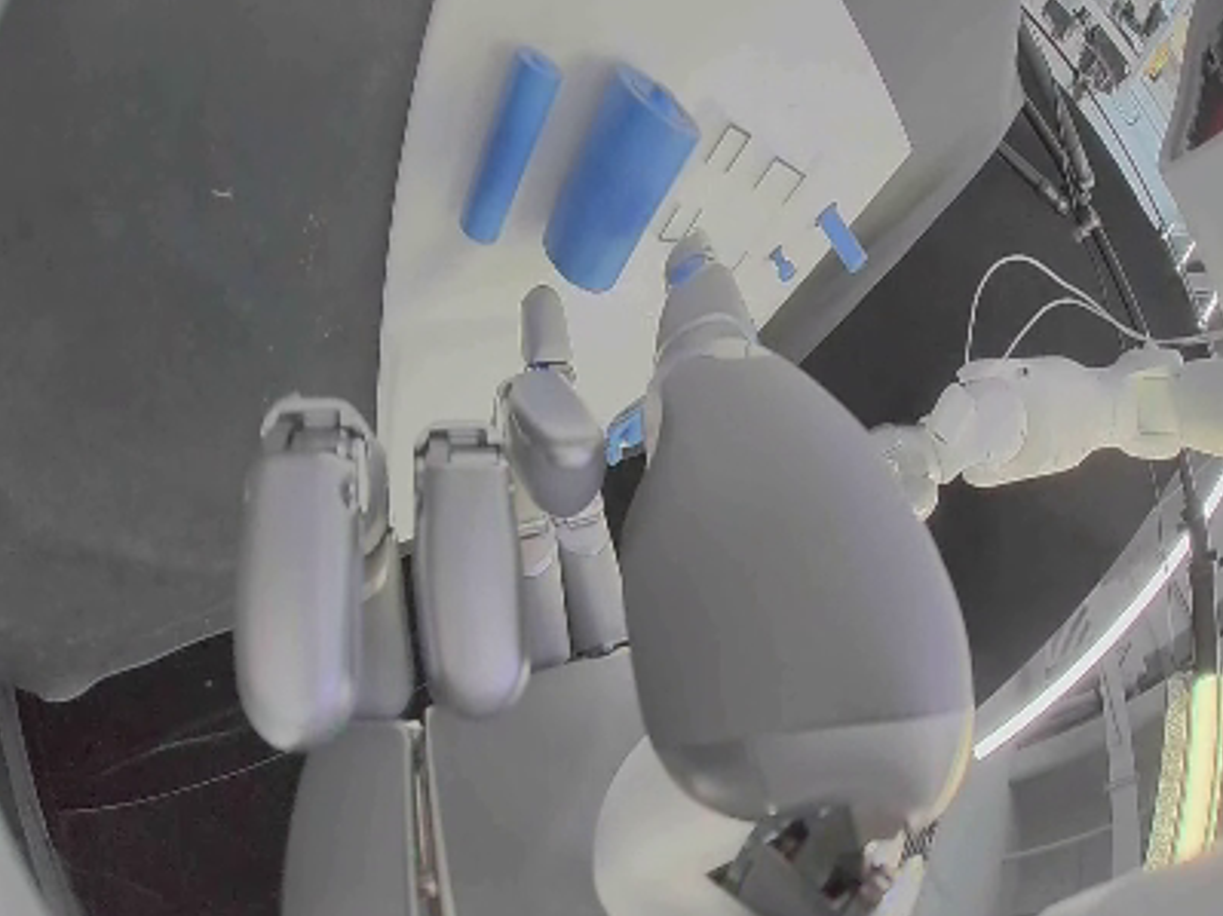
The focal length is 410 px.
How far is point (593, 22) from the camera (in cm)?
10.0
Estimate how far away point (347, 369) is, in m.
0.146
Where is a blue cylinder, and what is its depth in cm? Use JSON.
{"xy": [639, 136], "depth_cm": 11.4}
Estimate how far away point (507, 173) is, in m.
0.108
